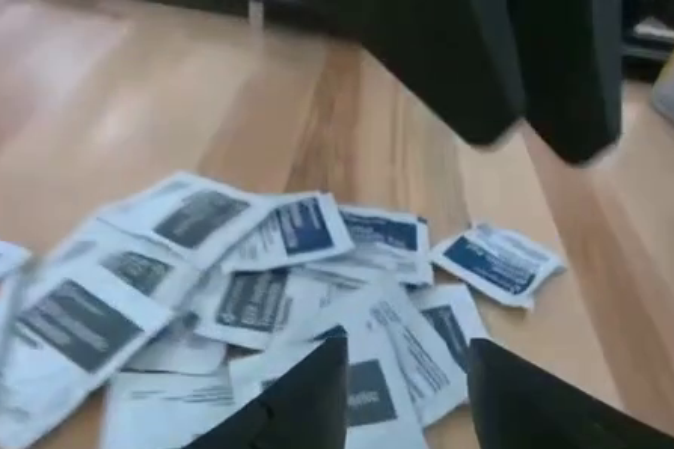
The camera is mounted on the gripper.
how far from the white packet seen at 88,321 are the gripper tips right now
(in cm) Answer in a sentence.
It measures 10.9 cm.

